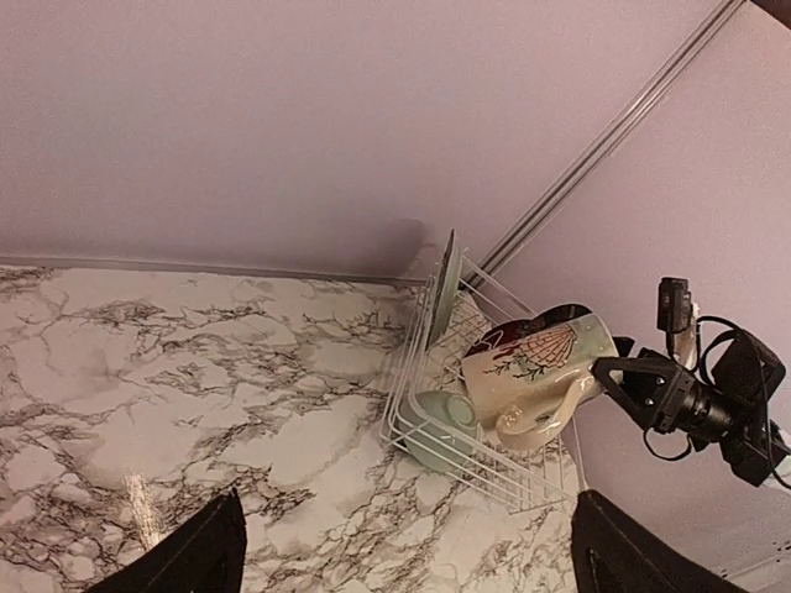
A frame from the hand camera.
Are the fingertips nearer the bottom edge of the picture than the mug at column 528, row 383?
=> yes
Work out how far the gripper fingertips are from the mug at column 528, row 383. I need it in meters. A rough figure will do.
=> 0.27
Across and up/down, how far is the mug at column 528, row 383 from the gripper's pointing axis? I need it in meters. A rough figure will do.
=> right by 0.10 and down by 0.12
